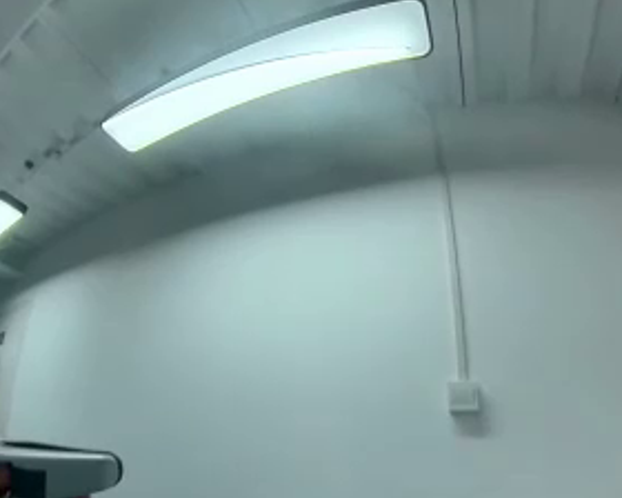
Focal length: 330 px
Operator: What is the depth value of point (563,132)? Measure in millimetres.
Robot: 1192
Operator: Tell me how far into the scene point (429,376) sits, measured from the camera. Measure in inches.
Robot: 36.3
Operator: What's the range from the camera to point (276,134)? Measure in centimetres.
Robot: 180.8
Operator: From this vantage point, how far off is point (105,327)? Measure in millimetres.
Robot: 1770
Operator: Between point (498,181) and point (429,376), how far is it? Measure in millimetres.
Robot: 798
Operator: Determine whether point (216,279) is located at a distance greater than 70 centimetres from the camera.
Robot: yes
